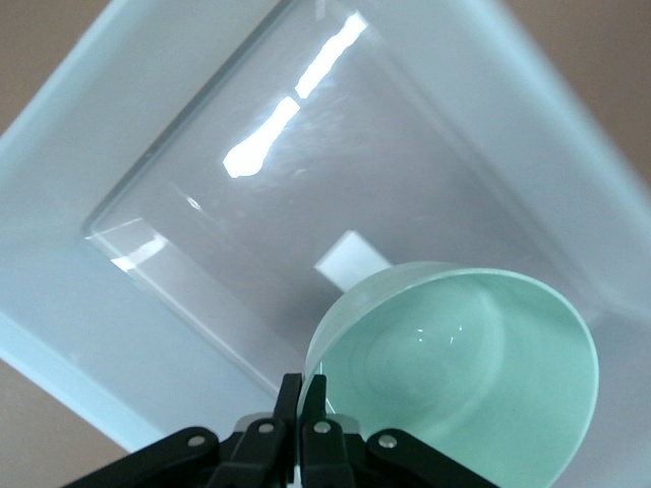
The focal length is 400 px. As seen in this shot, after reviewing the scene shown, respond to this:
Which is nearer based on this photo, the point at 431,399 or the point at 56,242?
the point at 431,399

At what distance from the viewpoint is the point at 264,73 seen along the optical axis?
0.789 feet

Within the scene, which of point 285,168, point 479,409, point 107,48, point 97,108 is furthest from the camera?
point 285,168

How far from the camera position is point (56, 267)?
0.221m

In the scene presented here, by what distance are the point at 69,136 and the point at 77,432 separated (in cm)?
24.8

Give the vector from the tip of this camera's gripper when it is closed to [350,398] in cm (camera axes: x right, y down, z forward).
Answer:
(2.1, 1.4, 3.6)

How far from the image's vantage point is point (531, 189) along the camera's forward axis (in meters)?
0.242

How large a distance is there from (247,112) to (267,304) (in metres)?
0.129

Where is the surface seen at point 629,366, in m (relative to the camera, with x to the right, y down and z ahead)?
(0.191, 0.075, 0.249)

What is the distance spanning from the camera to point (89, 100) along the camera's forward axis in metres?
0.159

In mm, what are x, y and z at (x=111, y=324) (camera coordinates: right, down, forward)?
(-125, 44, 225)

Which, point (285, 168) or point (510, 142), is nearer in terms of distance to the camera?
point (510, 142)

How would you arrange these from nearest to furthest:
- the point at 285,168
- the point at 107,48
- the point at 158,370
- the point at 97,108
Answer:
1. the point at 107,48
2. the point at 97,108
3. the point at 158,370
4. the point at 285,168

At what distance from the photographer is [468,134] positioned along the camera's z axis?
247 millimetres

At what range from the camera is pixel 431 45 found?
20.4 cm

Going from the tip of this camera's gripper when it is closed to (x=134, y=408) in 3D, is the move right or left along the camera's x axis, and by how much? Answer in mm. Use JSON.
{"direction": "left", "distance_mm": 87}

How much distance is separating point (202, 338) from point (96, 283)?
0.263 feet

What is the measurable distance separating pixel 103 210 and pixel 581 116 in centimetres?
31.5

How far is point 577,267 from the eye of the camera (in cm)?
27.1

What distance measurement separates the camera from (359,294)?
0.166m

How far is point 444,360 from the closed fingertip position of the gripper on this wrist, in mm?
82

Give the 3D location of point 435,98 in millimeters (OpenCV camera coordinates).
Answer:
(66, -92, 241)

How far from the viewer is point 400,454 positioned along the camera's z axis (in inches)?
4.07

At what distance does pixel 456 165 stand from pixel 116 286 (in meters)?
0.234

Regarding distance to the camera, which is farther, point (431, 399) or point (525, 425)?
point (431, 399)

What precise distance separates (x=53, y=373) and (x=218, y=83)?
0.590ft

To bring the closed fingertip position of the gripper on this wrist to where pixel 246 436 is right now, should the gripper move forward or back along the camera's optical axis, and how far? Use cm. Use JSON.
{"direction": "back", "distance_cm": 5.1}
